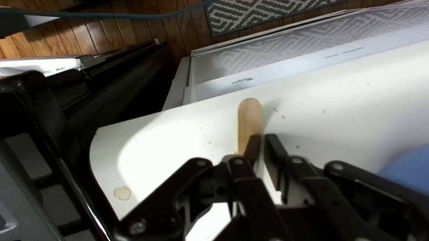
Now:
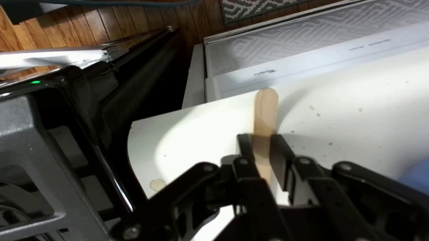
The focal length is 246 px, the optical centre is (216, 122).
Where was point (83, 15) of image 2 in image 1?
[71, 30]
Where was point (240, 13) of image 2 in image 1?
[227, 27]
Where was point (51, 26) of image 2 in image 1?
[38, 41]
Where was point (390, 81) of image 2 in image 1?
[352, 83]
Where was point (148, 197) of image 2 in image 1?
[113, 206]
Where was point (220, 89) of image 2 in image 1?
[197, 97]
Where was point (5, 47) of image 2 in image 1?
out of view
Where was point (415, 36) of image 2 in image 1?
[386, 44]
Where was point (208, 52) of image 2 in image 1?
[193, 63]
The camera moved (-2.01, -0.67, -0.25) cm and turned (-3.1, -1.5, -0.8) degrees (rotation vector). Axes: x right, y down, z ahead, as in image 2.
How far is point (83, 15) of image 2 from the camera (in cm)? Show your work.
Same point in image 1: (71, 30)
Lens distortion: small
With the camera's turn undone = (71, 30) rotated by (3.1, 1.5, 0.8) degrees = (78, 14)
Parallax in x = 78 − 83 = -5 px, too small to triangulate
Depth ≈ 97.3 cm
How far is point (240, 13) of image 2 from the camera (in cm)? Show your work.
Same point in image 1: (227, 27)
Lens distortion: small
With the camera's turn undone = (227, 27) rotated by (3.1, 1.5, 0.8) degrees = (235, 11)
Parallax in x = 235 − 240 = -5 px, too small to triangulate
Depth ≈ 97.9 cm
